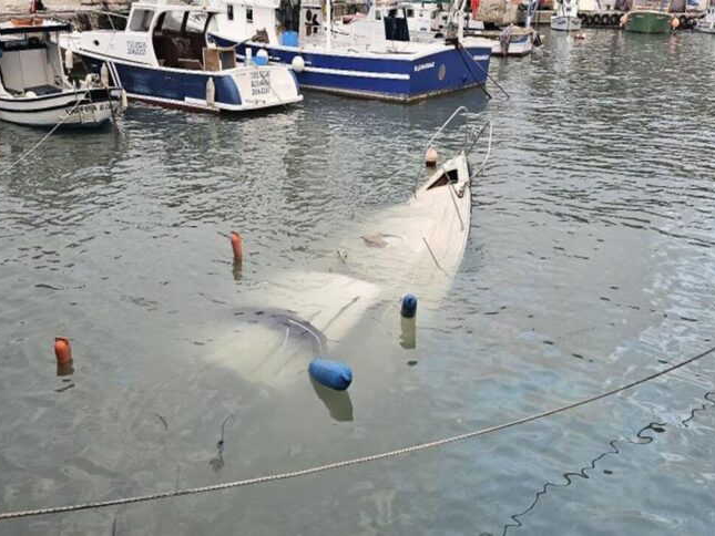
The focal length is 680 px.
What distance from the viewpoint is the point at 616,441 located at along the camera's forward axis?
7508 millimetres

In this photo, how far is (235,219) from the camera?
543 inches

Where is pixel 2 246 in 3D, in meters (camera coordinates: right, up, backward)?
(-6.31, 0.38, -12.22)

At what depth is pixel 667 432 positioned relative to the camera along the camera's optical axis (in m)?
7.64

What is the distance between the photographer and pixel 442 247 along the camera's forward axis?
1227 centimetres

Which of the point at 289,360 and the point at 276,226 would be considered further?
the point at 276,226

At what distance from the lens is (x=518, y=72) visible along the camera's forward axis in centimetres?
3688

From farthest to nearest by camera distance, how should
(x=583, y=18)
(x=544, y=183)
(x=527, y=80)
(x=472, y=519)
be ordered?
(x=583, y=18) > (x=527, y=80) > (x=544, y=183) > (x=472, y=519)

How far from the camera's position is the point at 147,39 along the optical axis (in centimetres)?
2436

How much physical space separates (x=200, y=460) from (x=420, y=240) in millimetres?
6554

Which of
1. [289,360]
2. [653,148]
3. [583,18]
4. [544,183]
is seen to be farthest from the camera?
[583,18]

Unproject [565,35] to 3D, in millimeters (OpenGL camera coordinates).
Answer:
(18844, 20994, -60972)

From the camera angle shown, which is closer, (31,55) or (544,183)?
(544,183)

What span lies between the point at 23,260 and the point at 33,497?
6.11 m

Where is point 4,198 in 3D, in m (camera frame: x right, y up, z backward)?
(-7.52, 1.48, -14.67)

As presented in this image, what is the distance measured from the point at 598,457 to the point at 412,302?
341 centimetres

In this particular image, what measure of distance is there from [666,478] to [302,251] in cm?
722

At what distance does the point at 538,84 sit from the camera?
32.5m

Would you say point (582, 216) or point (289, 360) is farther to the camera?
point (582, 216)

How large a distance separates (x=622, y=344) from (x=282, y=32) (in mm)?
24889

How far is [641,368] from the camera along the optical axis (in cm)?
885

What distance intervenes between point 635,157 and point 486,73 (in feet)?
42.7

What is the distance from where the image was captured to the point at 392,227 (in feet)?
43.5
